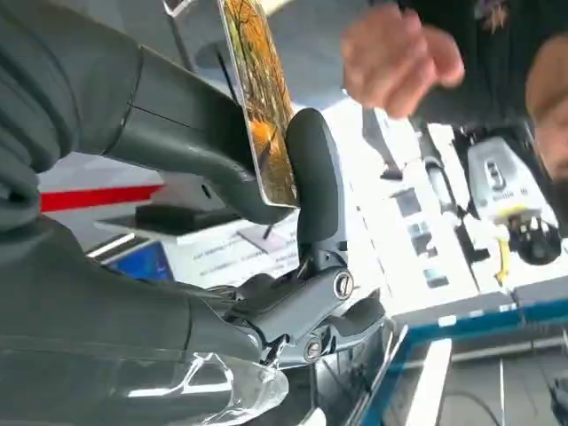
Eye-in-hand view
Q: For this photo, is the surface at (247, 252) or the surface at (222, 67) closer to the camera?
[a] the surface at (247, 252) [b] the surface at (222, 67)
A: [b]
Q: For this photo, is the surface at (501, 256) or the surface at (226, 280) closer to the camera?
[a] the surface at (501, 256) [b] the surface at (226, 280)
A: [a]
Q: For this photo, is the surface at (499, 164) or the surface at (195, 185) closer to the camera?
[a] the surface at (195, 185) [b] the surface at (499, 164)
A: [a]
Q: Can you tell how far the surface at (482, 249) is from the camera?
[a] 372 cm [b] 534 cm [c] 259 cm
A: [b]
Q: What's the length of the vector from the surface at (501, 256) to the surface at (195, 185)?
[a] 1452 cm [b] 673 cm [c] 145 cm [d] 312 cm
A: [c]
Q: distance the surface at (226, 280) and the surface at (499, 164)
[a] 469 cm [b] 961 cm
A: [a]
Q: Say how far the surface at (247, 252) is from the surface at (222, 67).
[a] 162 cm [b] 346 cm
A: [b]
